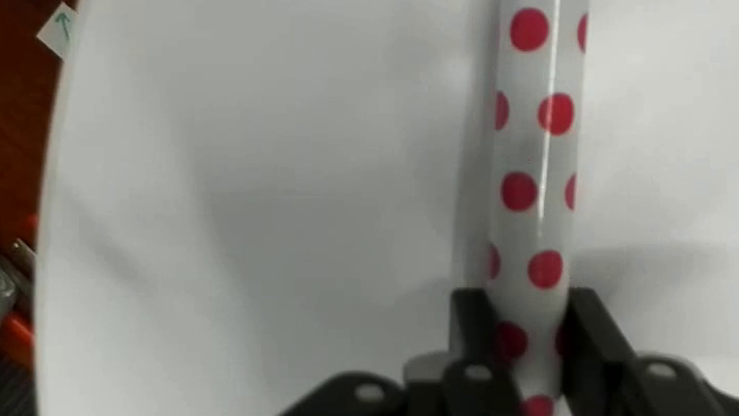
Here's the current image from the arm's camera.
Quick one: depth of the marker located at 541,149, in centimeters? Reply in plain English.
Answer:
Seen from the camera, the marker located at 541,149 lies at a depth of 14.9 centimeters.
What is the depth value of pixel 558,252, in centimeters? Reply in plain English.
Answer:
Pixel 558,252 lies at roughly 15.3 centimeters from the camera.
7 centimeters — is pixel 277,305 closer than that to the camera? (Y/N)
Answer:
N
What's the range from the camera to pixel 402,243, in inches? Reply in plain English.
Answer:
Measured from the camera, pixel 402,243 is 6.6 inches away.
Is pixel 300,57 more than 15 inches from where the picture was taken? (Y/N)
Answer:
N
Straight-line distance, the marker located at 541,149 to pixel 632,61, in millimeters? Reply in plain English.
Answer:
The vector from the marker located at 541,149 to pixel 632,61 has a length of 33 millimeters.
